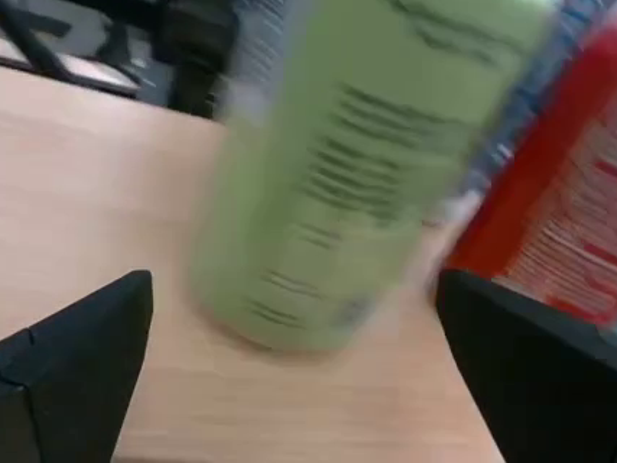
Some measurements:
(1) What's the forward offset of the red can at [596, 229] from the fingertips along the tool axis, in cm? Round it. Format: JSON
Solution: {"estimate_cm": 3}
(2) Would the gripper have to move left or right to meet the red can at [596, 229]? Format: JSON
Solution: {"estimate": "right"}
